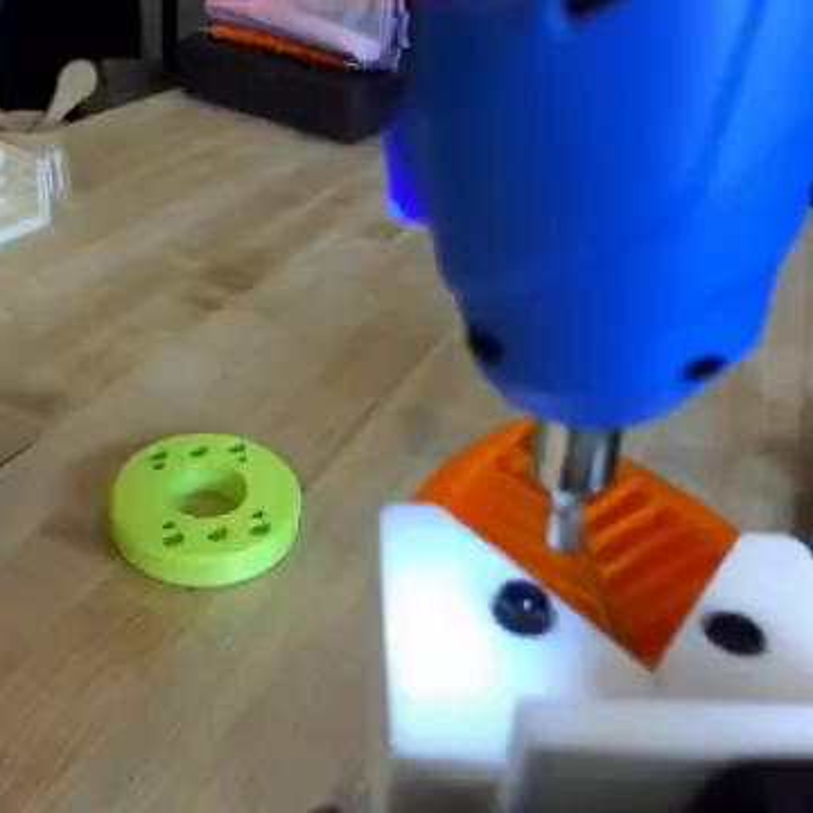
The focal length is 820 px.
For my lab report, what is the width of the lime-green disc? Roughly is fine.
3 inches.
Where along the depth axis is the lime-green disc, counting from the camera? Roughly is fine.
15 inches.
